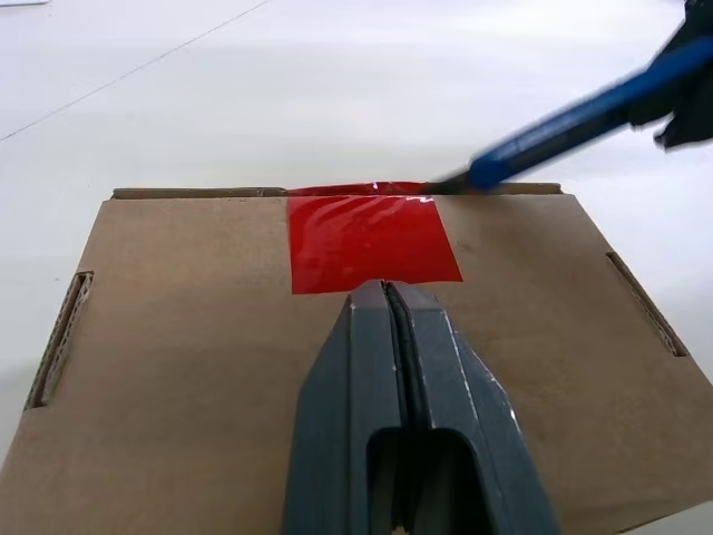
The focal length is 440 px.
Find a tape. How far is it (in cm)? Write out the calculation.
Location: (373, 236)
Edges: (290, 246), (446, 236)
Apparent size = √((446 − 290)² + (246 − 236)²) = 156 px
True size ≈ 4.6 cm
Depth = focal length × true size ÷ apparent size = 440 × 4.6 ÷ 156 = 13.0 cm
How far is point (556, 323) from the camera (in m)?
0.112
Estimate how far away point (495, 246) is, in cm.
13.0
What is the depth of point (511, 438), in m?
0.060
